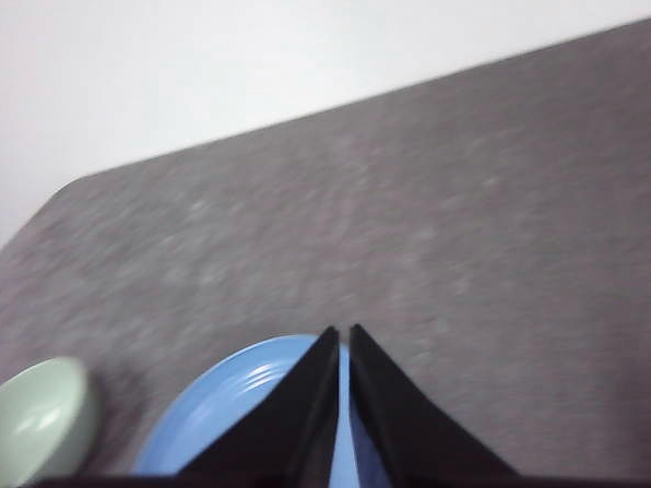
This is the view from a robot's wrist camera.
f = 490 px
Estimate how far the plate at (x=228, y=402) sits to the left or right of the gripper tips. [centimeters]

left 9.1

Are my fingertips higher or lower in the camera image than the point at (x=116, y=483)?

higher

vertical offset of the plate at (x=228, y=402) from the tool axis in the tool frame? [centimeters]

down 20.4

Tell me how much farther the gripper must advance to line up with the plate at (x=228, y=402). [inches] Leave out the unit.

8.4

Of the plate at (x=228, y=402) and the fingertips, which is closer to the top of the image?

the fingertips

